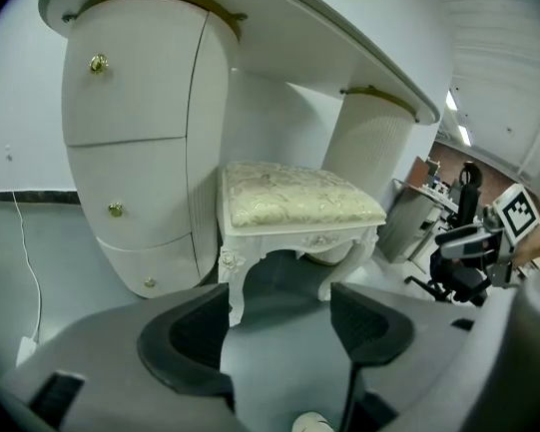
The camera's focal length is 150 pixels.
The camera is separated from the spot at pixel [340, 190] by 0.32 m.
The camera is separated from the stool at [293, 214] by 0.22 m.
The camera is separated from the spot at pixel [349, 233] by 0.30 m.
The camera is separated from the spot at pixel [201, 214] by 0.39 m.
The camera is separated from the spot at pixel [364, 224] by 0.29 m.
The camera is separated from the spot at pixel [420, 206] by 0.98 m.
